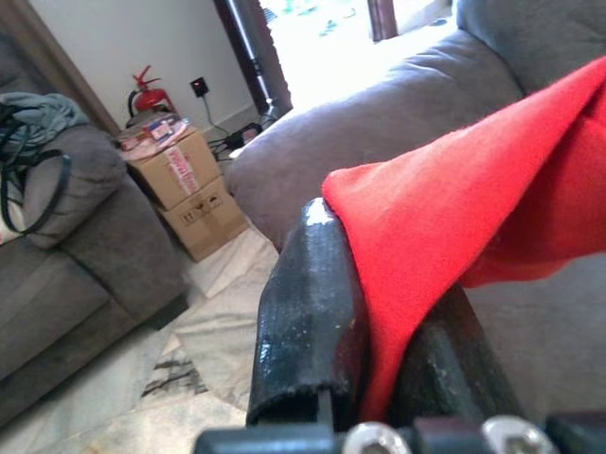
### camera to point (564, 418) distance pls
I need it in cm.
~5.9cm.

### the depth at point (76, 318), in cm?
~96.3cm.

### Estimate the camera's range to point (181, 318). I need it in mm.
~1175mm.

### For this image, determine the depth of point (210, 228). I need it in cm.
~131.8cm.

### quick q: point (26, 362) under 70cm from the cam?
No.

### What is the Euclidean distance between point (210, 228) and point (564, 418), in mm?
~1310mm.

